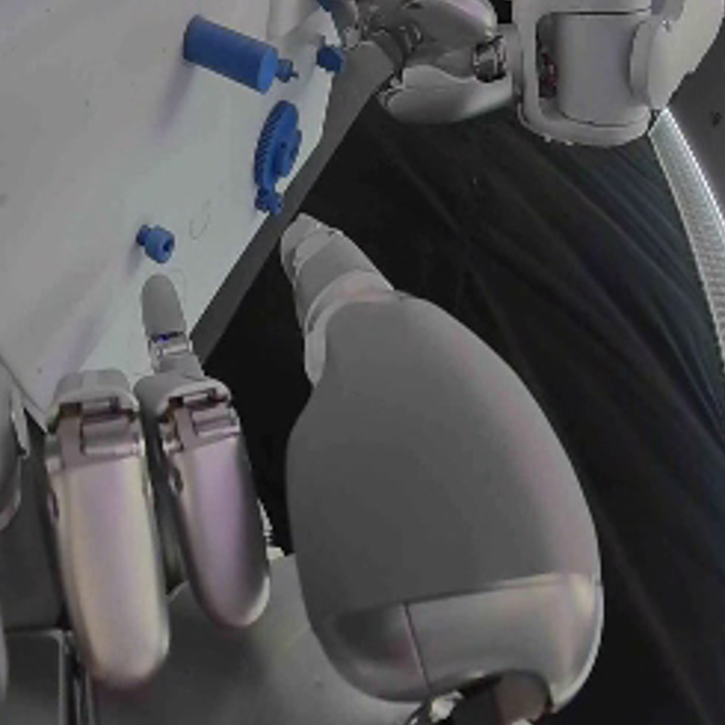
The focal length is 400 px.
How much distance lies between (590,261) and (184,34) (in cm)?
143.7

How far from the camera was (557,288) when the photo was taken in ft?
3.658

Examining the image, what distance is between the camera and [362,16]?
24.4 cm

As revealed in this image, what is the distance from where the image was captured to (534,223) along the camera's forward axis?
122.8cm

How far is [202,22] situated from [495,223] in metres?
1.127

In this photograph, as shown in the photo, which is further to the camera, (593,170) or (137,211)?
(593,170)

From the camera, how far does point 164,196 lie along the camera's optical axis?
16.4 cm

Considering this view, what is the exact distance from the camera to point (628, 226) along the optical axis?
158.2cm

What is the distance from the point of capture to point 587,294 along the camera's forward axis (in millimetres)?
1165

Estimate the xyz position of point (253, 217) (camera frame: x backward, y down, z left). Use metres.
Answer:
(-0.329, -0.101, 0.093)

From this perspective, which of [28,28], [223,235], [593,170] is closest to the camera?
[28,28]

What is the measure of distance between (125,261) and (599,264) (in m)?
1.493

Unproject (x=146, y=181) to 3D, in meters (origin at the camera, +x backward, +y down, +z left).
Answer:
(-0.144, -0.061, 0.089)

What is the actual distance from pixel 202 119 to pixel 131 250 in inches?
2.49

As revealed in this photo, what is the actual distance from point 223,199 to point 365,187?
0.764 m

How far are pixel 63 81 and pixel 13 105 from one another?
0.71 inches

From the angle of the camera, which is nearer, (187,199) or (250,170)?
(187,199)

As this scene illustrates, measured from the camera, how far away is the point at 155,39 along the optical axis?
0.367 ft

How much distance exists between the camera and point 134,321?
18.1cm

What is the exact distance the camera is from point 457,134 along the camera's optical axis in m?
1.260

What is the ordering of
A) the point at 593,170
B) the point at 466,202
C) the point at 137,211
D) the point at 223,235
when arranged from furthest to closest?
the point at 593,170 > the point at 466,202 > the point at 223,235 > the point at 137,211

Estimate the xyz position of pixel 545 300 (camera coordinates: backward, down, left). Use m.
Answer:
(-1.065, -0.130, -0.514)

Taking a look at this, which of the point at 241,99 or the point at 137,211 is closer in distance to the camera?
the point at 137,211
